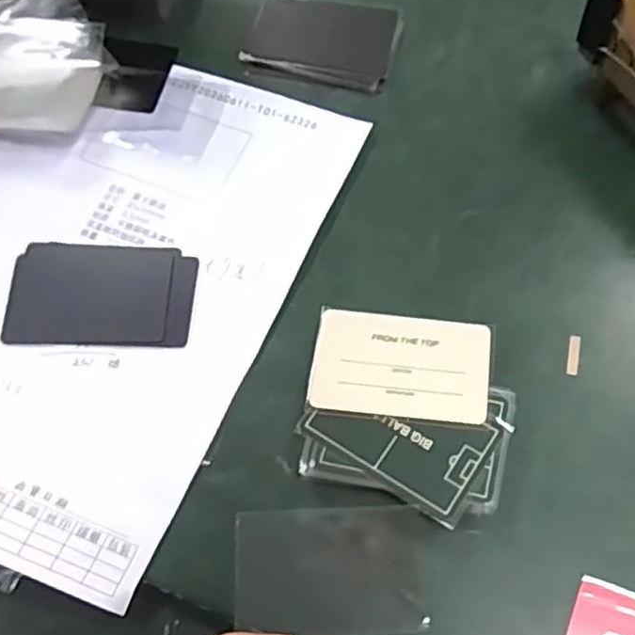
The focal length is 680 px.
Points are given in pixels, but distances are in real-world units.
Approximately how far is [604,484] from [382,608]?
121 mm

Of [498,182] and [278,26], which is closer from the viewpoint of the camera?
[498,182]

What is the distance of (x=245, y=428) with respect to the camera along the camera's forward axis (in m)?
0.339

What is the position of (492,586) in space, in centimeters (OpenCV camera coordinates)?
(8.0, 12.4, 29.6)

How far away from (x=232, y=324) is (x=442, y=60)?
21.2 centimetres

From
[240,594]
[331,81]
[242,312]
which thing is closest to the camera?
[240,594]

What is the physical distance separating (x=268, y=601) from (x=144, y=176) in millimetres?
249

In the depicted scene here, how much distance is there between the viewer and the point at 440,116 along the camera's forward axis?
0.414 meters

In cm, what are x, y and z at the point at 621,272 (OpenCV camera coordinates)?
(16.5, -2.5, 35.8)

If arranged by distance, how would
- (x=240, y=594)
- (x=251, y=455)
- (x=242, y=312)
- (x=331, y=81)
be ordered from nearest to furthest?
(x=240, y=594), (x=251, y=455), (x=242, y=312), (x=331, y=81)

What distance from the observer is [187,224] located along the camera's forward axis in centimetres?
39.9

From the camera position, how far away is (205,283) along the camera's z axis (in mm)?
379

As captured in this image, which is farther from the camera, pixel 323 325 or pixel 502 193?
pixel 502 193

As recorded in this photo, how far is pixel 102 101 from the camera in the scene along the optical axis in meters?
0.448

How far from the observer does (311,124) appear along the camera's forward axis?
419mm

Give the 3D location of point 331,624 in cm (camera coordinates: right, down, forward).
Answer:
(0.6, 13.8, 29.3)

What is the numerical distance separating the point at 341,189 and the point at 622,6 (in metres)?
0.173

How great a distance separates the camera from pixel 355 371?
0.327 meters

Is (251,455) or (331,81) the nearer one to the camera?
(251,455)

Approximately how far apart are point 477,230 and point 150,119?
20.6cm

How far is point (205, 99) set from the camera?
432 mm

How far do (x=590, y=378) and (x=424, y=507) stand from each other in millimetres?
113

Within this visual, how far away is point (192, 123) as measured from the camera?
42.6 centimetres
